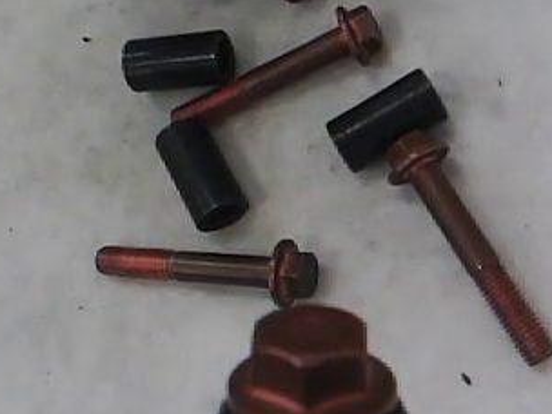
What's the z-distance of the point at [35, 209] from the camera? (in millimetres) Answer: 310
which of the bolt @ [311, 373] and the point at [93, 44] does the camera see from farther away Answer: point at [93, 44]
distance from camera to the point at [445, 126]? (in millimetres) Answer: 273
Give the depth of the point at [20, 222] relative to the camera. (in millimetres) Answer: 311
